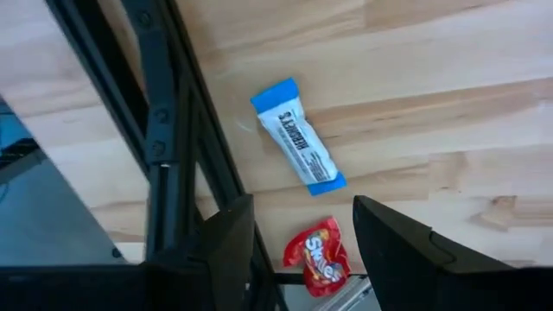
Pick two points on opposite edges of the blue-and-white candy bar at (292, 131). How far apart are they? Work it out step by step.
Real size ≈ 9.3 cm
Opposite edges: (270, 86), (324, 193)
Apparent size = √((324 - 270)² + (193 - 86)²) = 120 px
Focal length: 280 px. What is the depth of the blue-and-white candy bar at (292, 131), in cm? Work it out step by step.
Depth = focal length × real size / apparent size = 280 × 9.3 / 120 = 21.7 cm
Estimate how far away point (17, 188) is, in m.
1.596
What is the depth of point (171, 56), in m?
0.170
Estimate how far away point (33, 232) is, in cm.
187.3
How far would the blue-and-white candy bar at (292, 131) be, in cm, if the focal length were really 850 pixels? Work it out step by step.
Depth = focal length × real size / apparent size = 850 × 9.3 / 120 = 65.9 cm
